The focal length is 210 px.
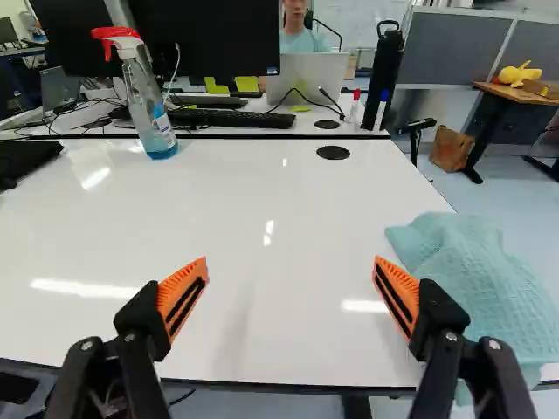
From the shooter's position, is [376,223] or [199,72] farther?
[199,72]

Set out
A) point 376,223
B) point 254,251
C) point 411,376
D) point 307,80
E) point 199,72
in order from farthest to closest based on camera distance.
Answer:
point 307,80
point 199,72
point 376,223
point 254,251
point 411,376

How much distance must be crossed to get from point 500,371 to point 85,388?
179 mm

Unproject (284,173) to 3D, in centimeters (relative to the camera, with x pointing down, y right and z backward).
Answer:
(-10.0, -0.8, -47.4)

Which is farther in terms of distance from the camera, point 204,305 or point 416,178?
point 416,178

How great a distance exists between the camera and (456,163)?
196.9cm

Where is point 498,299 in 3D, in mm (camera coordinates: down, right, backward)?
(77, 196, -189)

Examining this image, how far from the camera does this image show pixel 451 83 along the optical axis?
164.1 cm

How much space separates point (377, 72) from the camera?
55.3 centimetres

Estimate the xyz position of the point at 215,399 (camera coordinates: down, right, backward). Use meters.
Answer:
(0.629, -0.250, -0.707)

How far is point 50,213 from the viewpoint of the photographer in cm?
32.3

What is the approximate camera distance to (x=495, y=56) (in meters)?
1.500

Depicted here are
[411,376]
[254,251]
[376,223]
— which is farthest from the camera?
[376,223]

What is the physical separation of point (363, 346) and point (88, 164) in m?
0.610

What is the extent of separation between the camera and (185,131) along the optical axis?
2.117ft

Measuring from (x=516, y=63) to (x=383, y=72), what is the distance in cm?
197.2

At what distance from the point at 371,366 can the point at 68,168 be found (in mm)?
645

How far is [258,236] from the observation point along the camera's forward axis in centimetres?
32.0

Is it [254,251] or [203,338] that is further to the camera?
[254,251]

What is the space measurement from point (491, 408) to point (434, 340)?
31 millimetres

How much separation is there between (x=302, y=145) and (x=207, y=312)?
0.504m

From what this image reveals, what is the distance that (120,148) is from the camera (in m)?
0.509

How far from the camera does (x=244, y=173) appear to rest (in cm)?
46.7
